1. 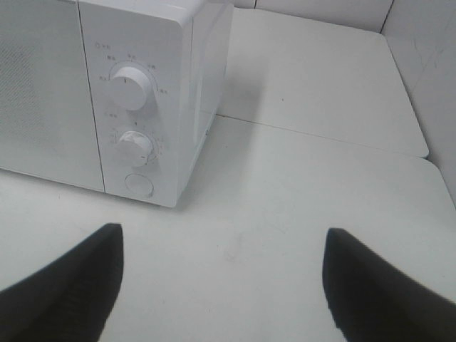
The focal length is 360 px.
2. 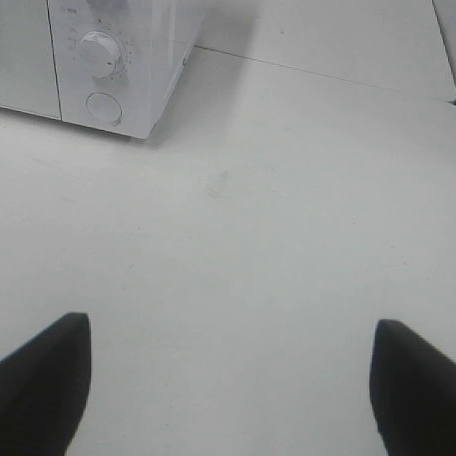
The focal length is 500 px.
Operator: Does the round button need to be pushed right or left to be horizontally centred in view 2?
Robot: right
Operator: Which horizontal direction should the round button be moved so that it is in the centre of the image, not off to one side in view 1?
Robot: right
